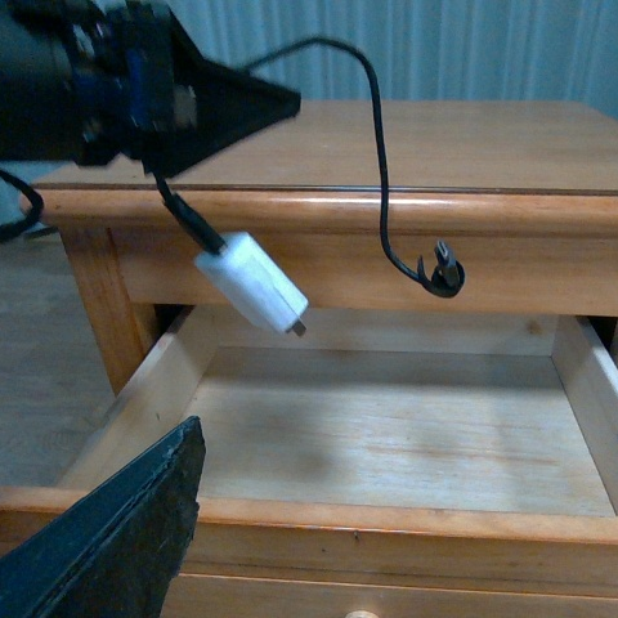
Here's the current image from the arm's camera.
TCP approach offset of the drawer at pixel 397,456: 21.5 cm.
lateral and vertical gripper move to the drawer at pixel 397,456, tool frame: Right 1.8 cm, down 22.6 cm.
